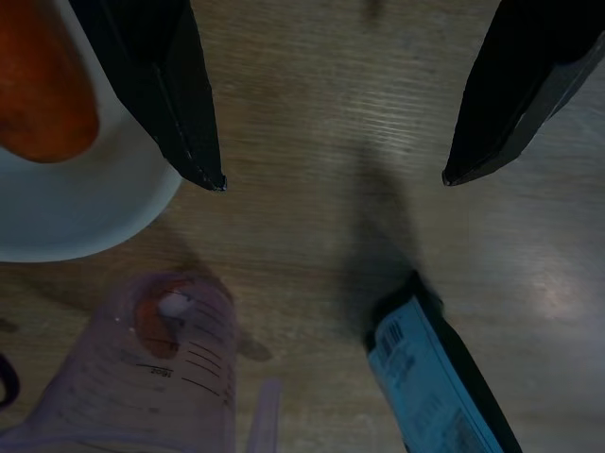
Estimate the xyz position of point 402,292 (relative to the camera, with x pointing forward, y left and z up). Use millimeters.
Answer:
(263, -70, -41)

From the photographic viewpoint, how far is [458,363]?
0.627 feet

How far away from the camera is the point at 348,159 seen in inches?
7.76

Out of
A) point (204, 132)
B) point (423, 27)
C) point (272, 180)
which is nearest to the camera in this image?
point (204, 132)

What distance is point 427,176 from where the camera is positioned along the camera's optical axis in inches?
8.02

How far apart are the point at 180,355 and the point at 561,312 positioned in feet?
0.927

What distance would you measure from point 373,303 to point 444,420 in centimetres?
9.4

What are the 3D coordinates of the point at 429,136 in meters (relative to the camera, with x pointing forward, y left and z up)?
(0.187, -0.064, 0.049)

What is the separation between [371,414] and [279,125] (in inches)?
11.46

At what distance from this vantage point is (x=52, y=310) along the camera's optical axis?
25.7 cm

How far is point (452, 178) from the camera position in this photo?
0.344 feet

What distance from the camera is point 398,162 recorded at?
19.8 cm

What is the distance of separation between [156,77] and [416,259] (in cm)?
21.3

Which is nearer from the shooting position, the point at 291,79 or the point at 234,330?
the point at 291,79

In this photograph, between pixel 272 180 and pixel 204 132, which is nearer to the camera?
pixel 204 132

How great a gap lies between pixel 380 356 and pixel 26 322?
0.250m

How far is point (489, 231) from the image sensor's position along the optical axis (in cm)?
23.2

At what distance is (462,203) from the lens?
216 mm

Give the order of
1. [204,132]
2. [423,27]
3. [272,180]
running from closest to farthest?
[204,132], [423,27], [272,180]

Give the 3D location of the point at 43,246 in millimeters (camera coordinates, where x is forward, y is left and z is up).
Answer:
(160, 112, -6)

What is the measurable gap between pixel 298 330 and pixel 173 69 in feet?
0.796

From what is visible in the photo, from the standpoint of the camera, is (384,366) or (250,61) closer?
(250,61)

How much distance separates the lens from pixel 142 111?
71 mm
